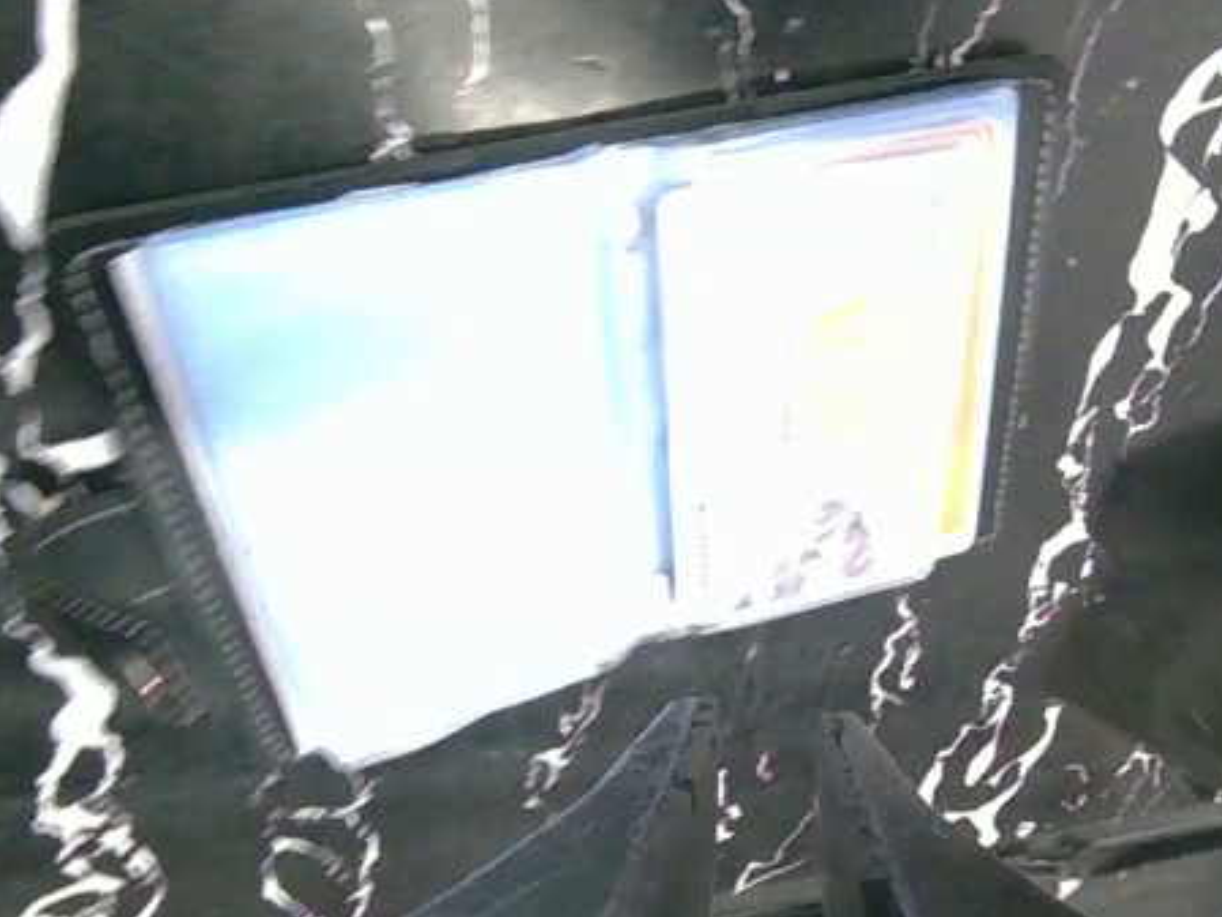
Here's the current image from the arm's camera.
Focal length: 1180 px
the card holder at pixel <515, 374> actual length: 6.2 inches.
